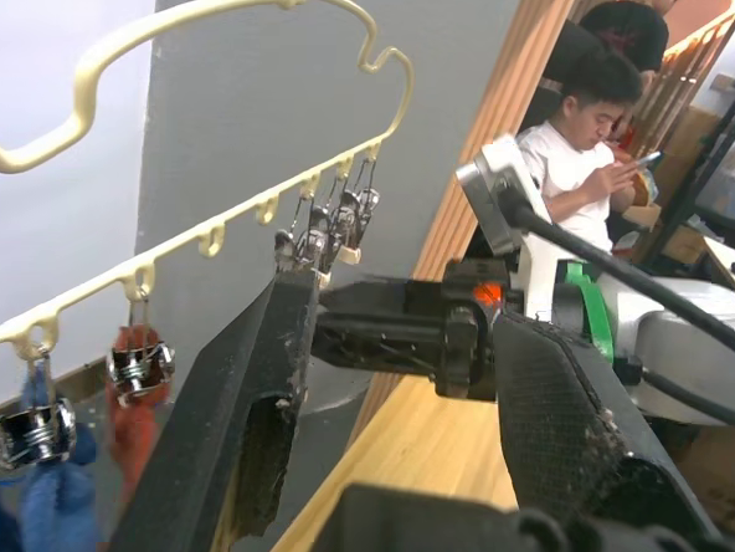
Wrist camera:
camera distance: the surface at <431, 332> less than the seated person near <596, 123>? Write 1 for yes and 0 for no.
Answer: 1
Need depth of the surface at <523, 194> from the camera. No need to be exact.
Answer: 0.17 m.
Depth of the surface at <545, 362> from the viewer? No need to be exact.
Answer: 0.08 m.
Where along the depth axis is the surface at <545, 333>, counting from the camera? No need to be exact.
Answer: 0.08 m.
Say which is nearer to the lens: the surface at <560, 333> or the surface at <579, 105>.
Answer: The surface at <560, 333>.
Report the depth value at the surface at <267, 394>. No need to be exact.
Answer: 0.06 m.
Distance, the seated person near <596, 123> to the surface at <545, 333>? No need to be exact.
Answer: 1.11 m.
